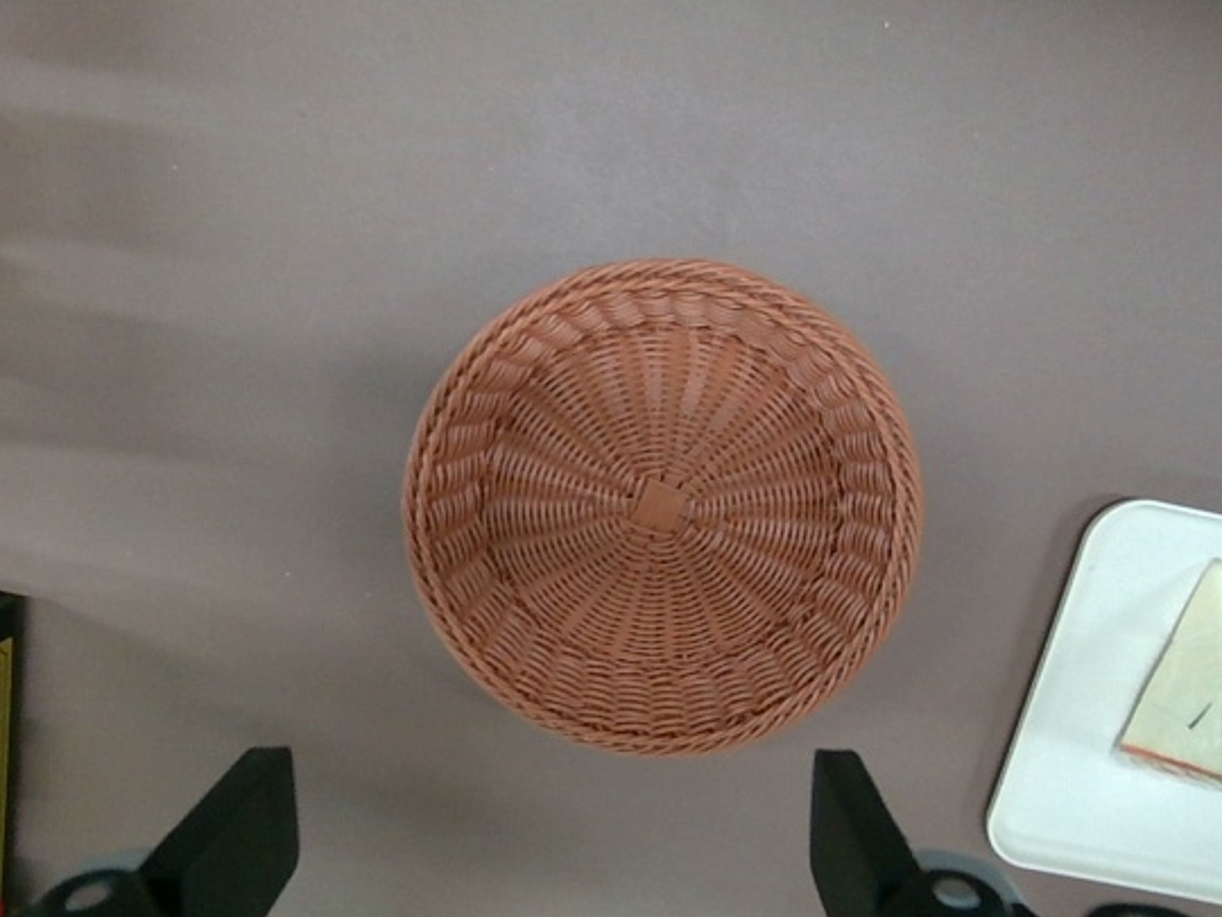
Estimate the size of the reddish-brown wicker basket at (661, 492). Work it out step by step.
Actual size ≈ 28.9 cm
Edges: (406, 507), (919, 507)
Size in pixels = 919 - 406 = 513 px
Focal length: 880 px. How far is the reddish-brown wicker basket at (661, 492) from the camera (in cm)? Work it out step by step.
Depth = focal length * actual size / size in pixels = 880 * 28.9 / 513 = 49.6 cm
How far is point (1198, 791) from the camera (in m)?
0.591
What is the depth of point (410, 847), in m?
0.616
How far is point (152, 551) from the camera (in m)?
0.568
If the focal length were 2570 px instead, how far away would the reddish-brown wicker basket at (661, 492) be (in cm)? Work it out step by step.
Depth = focal length * actual size / size in pixels = 2570 * 28.9 / 513 = 144.8 cm
